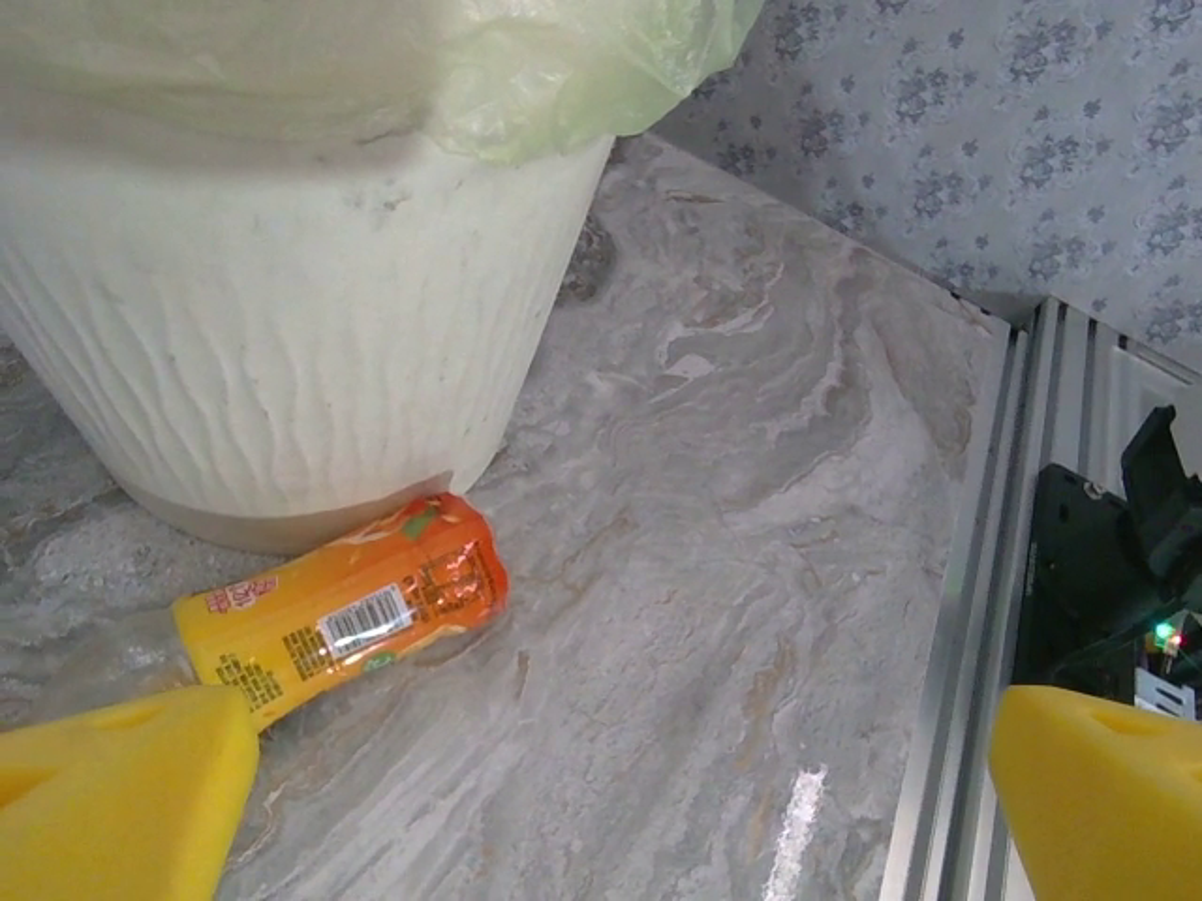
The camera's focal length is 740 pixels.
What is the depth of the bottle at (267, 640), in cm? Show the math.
Real size ≈ 5.2 cm
Endpoints: (244, 582), (294, 706)
Size in pixels = sqrt((294 - 244)^2 + (706 - 582)^2) = 134 px
Depth = focal length * real size / size in pixels = 740 * 5.2 / 134 = 28.7 cm
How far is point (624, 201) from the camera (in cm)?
57.8
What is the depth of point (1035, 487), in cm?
51.9
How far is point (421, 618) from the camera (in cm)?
30.6
